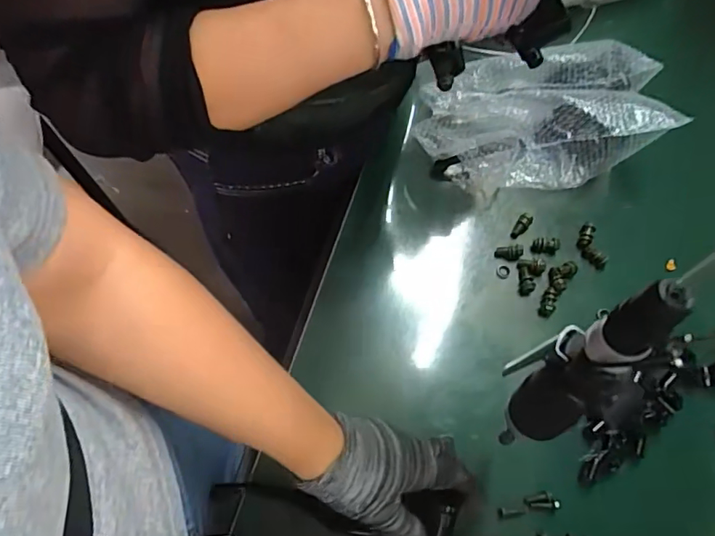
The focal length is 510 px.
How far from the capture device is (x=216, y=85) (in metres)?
0.305

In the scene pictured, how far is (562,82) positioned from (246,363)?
53.8cm

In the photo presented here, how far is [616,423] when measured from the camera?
1.728ft

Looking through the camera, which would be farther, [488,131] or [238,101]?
[488,131]

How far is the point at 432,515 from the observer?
1.406ft

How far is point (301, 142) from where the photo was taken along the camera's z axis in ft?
1.636

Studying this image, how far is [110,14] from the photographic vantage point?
0.286 m

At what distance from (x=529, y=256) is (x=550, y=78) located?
0.777 feet

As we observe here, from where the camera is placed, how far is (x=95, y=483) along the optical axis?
27.1 centimetres

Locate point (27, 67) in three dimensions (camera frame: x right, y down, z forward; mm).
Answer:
(-188, -114, 292)

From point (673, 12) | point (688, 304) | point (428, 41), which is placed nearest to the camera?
point (688, 304)

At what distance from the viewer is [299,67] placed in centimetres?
30.9

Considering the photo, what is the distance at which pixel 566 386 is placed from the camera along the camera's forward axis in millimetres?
280

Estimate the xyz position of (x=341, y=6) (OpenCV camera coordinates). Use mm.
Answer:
(-9, -150, 294)

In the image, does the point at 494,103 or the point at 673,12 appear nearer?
the point at 494,103

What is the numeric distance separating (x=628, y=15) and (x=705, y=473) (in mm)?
878

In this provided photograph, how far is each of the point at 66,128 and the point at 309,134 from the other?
21.8 cm

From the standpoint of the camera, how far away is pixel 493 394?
547 millimetres

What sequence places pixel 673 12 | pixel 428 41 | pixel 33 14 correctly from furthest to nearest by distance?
pixel 673 12 → pixel 428 41 → pixel 33 14

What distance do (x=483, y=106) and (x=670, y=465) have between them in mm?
885

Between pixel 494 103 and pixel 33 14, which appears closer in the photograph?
pixel 33 14

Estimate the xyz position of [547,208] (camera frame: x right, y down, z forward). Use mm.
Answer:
(237, -74, 639)

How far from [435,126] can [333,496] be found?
1.468ft
